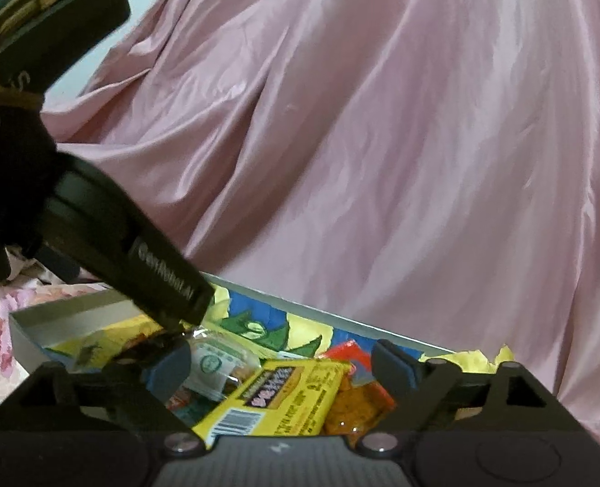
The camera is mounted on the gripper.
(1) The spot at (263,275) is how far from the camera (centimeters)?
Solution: Approximately 50.3 cm
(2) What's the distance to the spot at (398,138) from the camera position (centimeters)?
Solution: Approximately 46.8 cm
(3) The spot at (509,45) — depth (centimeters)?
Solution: Approximately 35.8 cm
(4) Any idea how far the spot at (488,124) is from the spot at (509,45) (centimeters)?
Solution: Approximately 14.1 cm
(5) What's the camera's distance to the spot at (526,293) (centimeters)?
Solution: Approximately 40.7 cm
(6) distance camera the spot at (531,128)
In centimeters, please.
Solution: Approximately 36.8 cm
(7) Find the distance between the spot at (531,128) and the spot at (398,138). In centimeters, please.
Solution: Approximately 20.2 cm
